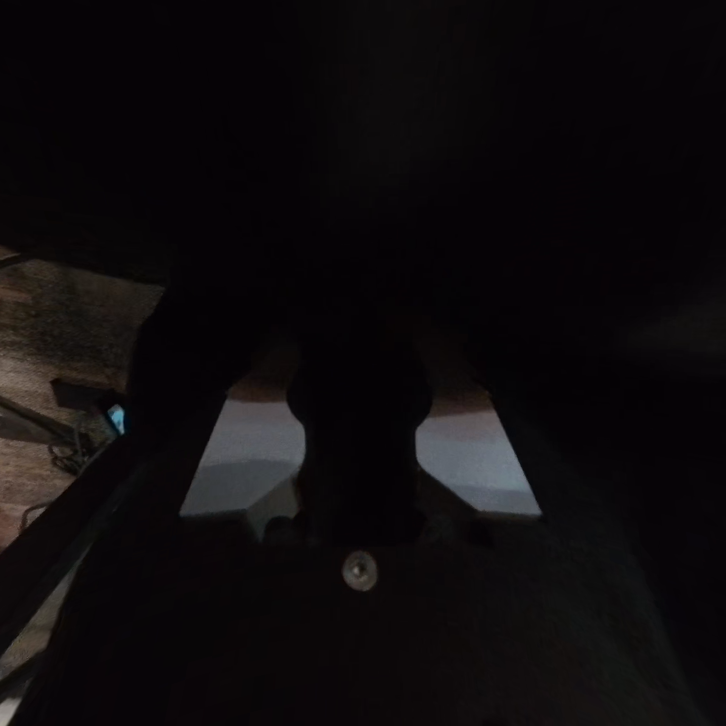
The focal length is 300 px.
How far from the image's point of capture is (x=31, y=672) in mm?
1162

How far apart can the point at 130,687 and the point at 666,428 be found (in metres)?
0.16

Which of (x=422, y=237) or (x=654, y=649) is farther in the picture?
(x=422, y=237)

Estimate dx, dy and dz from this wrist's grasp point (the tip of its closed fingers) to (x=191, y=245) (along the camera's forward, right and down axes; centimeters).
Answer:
(-7.7, -4.3, -1.4)

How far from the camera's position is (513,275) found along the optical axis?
0.262ft

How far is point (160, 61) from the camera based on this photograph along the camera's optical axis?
45 millimetres

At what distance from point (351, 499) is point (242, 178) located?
0.319 ft

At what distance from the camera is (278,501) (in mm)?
66

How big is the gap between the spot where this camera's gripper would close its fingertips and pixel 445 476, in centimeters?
9.4

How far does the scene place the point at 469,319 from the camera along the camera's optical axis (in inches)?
3.88

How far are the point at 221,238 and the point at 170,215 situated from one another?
1.1 centimetres

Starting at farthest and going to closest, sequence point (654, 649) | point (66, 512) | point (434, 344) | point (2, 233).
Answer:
point (66, 512), point (434, 344), point (2, 233), point (654, 649)

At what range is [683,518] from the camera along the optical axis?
0.367ft

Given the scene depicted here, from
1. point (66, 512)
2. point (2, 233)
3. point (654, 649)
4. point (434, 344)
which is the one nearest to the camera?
point (654, 649)

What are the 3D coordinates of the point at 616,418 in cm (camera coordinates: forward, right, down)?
(11.7, 9.7, 2.1)

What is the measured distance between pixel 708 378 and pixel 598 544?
0.268 ft

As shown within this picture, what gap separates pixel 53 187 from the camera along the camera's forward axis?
0.194 ft

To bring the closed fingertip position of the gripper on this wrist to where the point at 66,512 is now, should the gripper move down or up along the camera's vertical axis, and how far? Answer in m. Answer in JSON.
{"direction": "down", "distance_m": 0.158}

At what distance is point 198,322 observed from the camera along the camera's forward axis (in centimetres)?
11.6

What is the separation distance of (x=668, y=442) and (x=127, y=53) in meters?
0.18

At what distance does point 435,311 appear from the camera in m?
0.10

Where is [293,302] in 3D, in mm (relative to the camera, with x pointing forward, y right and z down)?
(101, -23, -20)

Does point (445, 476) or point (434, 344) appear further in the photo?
point (434, 344)

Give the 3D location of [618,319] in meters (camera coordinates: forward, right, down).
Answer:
(0.085, 0.072, -0.012)

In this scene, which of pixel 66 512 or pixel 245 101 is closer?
pixel 245 101

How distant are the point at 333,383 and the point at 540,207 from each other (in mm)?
77

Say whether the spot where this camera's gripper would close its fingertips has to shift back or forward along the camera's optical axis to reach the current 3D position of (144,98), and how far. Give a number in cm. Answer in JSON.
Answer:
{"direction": "back", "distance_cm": 10.3}
